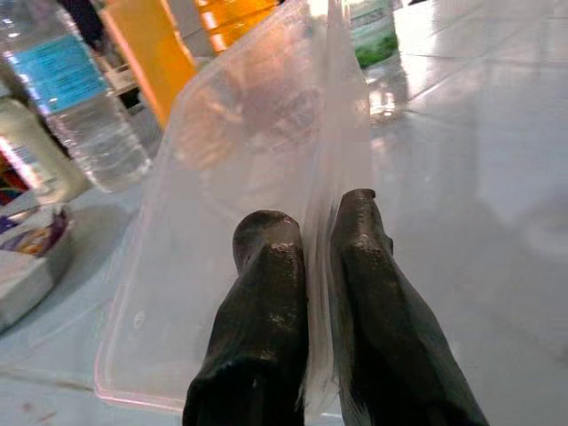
Guess how far pixel [453, 116] is from the lens.
A) 9.4 centimeters
B) 45.6 centimeters
C) 26.9 centimeters
D) 15.9 centimeters
Answer:
C)
Pixel [193, 385]: more than 8 centimeters from the lens or not?
A) No
B) Yes
Answer:
A)
Quick one: depth of pixel [527, 305]?
A) 13.4 centimeters
B) 3.5 centimeters
C) 1.8 centimeters
D) 6.8 centimeters
Answer:
A)
What's the front-to-back distance from pixel [230, 309] to pixel [477, 160], relative to the camera?
A) 4.7 centimeters
B) 15.4 centimeters
C) 8.5 centimeters
Answer:
B)
Pixel [94, 76] — depth?
A) 10.7 centimeters
B) 32.5 centimeters
C) 18.7 centimeters
Answer:
B)
Is the gap between the camera and pixel [71, 249] smaller than 20 centimeters?
A) Yes
B) No
Answer:
B)
Q: distance between pixel [94, 76] and pixel [230, 309]?
A) 22.3 centimeters
B) 33.7 centimeters
Answer:
B)
